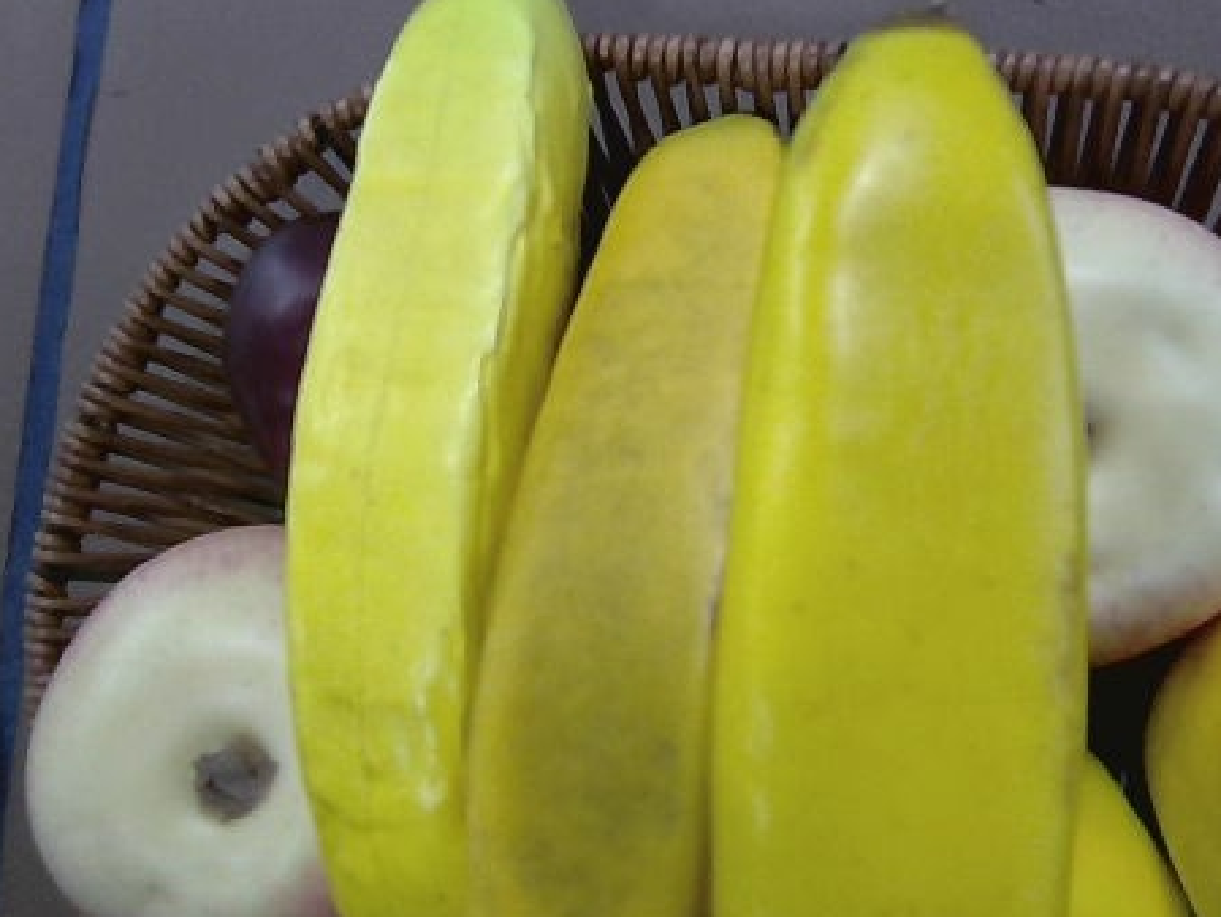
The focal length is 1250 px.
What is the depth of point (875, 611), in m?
0.128
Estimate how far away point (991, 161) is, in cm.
13.4
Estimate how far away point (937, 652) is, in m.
0.127
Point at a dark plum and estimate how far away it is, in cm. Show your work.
Position in the image: (272, 307)
Endpoints: (249, 433), (292, 220)
Size in the image = √((292 - 249)² + (433 - 220)²) = 217 px
Physical size ≈ 4.3 cm
Depth = focal length × physical size / size in the image = 1250 × 4.3 / 217 = 24.8 cm
